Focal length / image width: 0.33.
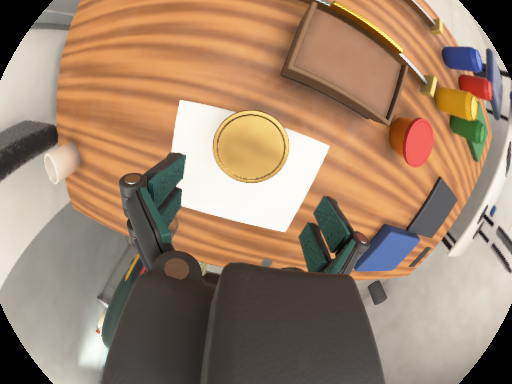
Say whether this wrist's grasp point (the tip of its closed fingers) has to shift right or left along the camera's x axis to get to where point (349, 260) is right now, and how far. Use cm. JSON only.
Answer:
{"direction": "right", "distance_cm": 5.3}

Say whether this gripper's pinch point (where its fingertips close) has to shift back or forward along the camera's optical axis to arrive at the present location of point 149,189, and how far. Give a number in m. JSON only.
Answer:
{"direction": "back", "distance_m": 0.058}

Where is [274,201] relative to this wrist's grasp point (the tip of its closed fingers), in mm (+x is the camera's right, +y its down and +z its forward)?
(43, 11, 206)

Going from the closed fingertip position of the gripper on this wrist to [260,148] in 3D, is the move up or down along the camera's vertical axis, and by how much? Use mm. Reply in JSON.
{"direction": "up", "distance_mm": 61}

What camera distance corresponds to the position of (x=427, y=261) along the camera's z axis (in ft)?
4.81

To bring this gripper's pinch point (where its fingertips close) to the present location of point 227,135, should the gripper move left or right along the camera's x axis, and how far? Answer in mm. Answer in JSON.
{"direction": "left", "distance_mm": 29}

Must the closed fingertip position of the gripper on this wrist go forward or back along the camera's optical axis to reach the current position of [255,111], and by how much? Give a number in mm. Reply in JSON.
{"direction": "forward", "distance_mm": 39}

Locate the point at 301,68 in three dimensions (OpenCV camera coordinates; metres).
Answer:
(0.058, -0.156, 0.168)

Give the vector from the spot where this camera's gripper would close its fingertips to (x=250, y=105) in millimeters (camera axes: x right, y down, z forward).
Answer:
(-4, -149, 115)

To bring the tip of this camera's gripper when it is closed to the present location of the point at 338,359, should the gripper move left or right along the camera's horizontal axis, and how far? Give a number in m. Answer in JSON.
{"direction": "right", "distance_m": 0.018}

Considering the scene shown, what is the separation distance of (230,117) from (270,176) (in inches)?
3.52

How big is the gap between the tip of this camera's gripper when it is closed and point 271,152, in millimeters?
90

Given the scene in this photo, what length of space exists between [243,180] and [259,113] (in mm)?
88

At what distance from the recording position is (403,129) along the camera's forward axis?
0.21 m

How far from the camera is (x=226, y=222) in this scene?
14.75 inches

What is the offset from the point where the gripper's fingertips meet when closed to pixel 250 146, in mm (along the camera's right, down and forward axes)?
(-1, -63, 62)

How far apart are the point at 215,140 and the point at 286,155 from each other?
0.290 feet

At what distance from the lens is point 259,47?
0.20 m

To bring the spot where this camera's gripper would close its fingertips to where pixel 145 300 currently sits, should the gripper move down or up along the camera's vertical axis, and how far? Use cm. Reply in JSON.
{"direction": "down", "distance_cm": 2.0}

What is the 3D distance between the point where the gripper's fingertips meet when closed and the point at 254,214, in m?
0.23
